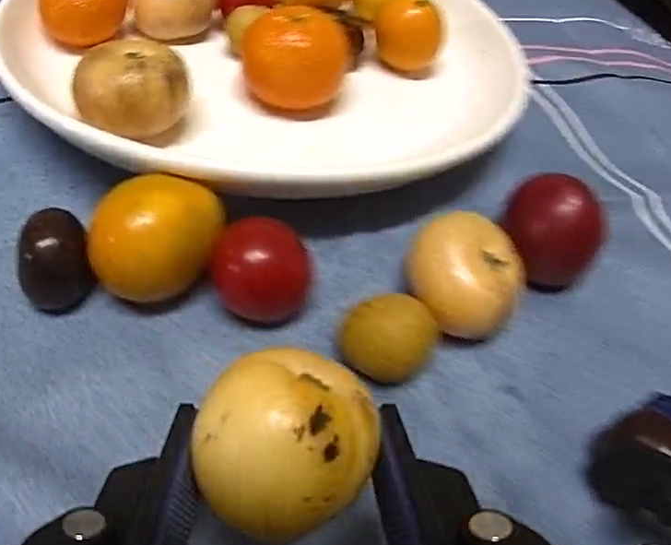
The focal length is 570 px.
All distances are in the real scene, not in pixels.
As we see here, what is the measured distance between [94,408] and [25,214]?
8.5 cm

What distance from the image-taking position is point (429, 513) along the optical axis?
0.085 m

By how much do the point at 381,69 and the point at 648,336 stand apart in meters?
0.177

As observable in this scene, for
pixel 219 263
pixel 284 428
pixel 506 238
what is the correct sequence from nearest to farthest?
pixel 284 428
pixel 219 263
pixel 506 238

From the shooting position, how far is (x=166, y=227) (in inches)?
6.01

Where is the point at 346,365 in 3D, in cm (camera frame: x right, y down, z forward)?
(0.3, 2.8, 16.9)

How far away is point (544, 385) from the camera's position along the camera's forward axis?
177mm

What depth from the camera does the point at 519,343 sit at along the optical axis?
18.6 cm

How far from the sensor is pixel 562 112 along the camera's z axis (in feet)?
0.939

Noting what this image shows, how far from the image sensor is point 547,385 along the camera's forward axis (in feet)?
0.581

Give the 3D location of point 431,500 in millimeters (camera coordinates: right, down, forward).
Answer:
(17, 38, 88)

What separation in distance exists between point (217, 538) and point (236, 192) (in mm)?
107

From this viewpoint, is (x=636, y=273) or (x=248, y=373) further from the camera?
(x=636, y=273)

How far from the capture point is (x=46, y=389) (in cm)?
14.2

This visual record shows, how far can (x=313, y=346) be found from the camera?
0.559ft

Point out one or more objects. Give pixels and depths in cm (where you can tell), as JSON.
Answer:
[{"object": "small dark purple fruit", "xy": [52, 258], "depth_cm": 15.0}, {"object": "small olive-brown round fruit", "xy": [389, 336], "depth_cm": 15.6}, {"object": "large ribbed orange mandarin", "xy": [294, 69], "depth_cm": 21.2}, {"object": "deep red plum", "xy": [551, 231], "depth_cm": 18.8}, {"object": "glossy red cherry tomato", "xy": [259, 268], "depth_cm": 15.7}, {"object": "white oval plate", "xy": [377, 148]}]

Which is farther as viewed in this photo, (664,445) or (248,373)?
(664,445)

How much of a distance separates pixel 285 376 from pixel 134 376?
7.2 cm
